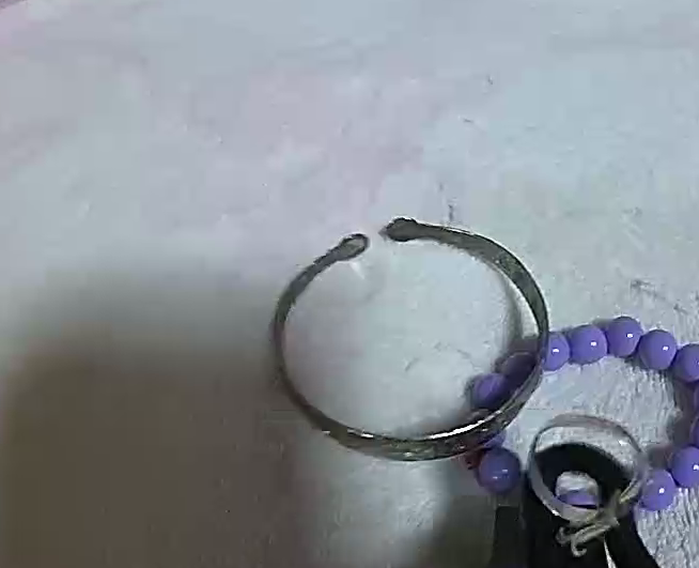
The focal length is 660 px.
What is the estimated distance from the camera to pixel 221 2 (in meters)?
0.282

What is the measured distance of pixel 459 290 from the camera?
0.509 feet

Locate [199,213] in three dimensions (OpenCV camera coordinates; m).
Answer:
(-0.042, -0.020, 0.179)

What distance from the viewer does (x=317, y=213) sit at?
0.175 metres

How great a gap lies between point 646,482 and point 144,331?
11.8 centimetres

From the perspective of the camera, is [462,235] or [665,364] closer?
[665,364]

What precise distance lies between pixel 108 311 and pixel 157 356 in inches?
0.86

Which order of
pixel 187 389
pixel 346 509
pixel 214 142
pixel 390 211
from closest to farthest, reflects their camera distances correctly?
pixel 346 509, pixel 187 389, pixel 390 211, pixel 214 142

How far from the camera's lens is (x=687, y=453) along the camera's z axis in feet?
0.394

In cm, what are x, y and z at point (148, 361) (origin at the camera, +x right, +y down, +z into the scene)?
(-4.8, 1.7, 14.9)

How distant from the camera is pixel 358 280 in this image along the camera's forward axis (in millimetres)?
159

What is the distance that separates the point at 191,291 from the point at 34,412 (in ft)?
0.161

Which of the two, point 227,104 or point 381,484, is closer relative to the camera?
point 381,484

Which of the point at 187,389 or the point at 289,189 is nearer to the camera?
the point at 187,389

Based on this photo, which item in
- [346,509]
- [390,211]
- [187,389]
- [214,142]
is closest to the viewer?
[346,509]

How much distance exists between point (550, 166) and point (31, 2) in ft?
1.112

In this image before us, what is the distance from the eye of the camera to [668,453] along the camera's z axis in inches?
4.83

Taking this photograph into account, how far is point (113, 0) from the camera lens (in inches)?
12.28

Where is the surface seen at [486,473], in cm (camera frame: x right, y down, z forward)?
(2.6, 3.7, 12.3)

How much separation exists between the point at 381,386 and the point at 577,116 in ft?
0.367

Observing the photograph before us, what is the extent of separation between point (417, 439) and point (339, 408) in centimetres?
1.8

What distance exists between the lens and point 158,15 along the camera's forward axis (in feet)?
0.925

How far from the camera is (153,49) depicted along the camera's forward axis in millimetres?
252
